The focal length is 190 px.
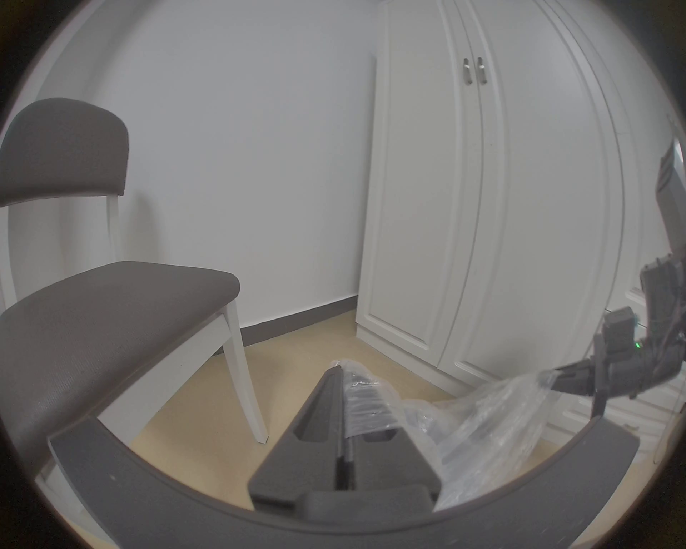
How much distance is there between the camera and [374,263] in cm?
70.9

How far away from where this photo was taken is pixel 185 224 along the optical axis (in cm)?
45.8

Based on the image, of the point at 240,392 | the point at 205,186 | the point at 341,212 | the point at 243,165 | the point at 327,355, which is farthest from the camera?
the point at 341,212

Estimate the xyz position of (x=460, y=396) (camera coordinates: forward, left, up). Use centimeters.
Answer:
(49.7, -41.0, -42.3)

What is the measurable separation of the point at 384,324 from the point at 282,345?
1.464 ft

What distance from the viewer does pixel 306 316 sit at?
2.922 feet

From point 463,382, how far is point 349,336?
0.53 metres

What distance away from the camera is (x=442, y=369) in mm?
538

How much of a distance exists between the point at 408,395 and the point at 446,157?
30.14 inches

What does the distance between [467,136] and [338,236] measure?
0.67 m

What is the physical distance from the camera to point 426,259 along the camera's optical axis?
548 millimetres

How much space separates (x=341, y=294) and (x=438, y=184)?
72.1 cm

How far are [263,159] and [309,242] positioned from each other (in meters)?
0.38

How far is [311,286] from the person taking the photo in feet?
2.84

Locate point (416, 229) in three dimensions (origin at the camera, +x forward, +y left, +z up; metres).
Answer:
(0.557, -0.238, 0.147)

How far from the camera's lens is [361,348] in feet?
2.56

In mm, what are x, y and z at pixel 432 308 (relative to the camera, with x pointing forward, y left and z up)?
(552, -289, -109)

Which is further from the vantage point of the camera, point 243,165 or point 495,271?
point 243,165

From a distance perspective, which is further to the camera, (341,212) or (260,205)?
(341,212)

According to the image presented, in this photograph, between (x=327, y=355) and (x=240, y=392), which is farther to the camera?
(x=327, y=355)

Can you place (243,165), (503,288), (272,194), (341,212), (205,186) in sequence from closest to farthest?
(503,288)
(205,186)
(243,165)
(272,194)
(341,212)

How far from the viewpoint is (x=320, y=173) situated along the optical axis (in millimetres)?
732

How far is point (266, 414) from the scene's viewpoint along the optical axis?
0.43 metres
